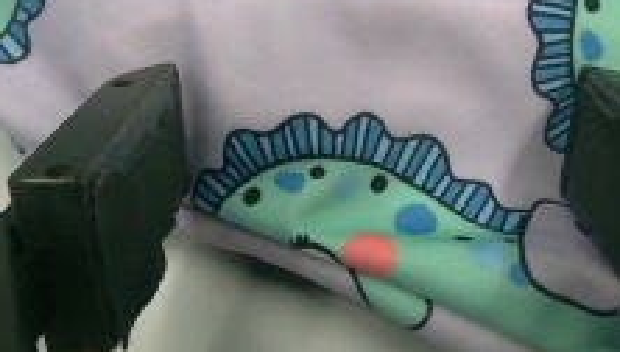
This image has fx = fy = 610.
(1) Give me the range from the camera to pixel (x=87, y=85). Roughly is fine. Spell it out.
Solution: four inches
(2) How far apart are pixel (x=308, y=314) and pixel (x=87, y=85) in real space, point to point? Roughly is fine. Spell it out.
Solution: two inches
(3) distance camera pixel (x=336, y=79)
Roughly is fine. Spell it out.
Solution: four inches
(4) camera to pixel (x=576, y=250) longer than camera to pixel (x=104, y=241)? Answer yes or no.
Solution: yes
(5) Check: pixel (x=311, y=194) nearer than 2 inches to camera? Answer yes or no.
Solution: no
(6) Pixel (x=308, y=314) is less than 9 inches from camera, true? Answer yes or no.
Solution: yes
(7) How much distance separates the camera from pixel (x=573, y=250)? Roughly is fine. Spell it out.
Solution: four inches
